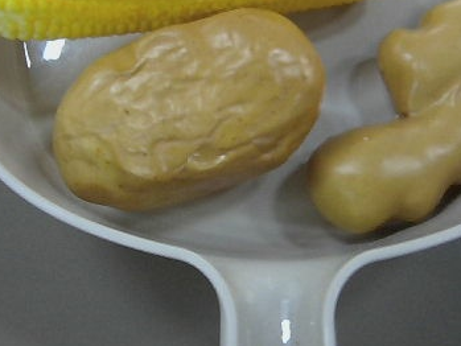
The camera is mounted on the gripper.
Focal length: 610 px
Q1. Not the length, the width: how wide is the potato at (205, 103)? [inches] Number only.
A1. 2.1

